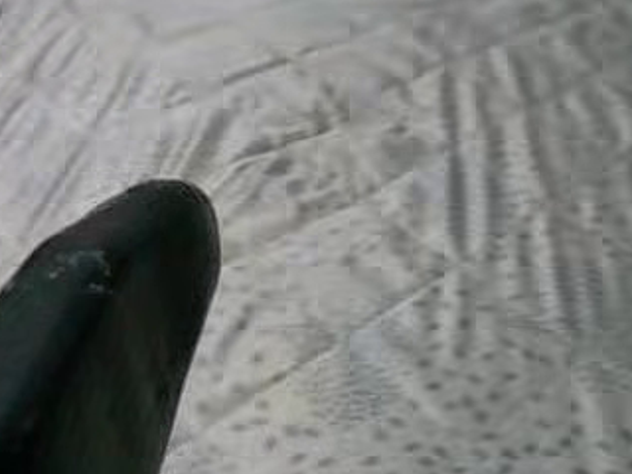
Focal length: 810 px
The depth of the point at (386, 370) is 45.7 centimetres.
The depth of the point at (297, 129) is 64.0 centimetres.
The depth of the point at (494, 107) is 65.6 centimetres.
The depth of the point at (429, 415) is 43.3 centimetres.
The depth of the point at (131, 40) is 75.5 centimetres.
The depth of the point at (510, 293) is 49.7 centimetres.
